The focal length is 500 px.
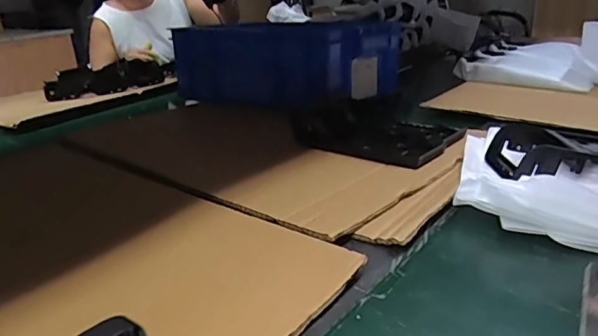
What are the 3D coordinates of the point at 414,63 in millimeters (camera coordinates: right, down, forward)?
(315, -285, 1360)

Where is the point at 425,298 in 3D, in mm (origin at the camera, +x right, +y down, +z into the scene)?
(101, 104, 399)

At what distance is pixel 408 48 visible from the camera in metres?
1.364

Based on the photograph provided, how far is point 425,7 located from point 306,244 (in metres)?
1.215

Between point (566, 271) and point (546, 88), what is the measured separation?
0.689 m

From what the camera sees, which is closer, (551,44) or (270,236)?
(270,236)

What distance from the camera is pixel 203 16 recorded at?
1915mm

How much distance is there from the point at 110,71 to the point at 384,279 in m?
1.024

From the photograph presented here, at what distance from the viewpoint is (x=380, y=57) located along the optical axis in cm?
97.2

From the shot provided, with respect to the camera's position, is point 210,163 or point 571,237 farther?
point 210,163

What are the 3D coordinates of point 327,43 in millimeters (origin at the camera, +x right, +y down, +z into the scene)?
(48, -210, 843)

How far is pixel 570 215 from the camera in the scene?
461 mm

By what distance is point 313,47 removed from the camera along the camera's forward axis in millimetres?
842

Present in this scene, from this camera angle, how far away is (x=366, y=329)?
36.7cm

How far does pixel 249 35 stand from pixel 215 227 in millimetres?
485

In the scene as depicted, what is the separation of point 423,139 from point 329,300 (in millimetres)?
384

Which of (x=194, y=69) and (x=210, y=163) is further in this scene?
(x=194, y=69)

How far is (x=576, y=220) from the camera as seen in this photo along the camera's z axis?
0.458m

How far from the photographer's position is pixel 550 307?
1.259 feet

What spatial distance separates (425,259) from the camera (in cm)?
45.2

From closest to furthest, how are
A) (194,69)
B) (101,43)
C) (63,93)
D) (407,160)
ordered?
(407,160) < (194,69) < (63,93) < (101,43)

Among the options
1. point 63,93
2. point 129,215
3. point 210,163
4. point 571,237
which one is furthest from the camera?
point 63,93

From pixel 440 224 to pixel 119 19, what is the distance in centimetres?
157.0
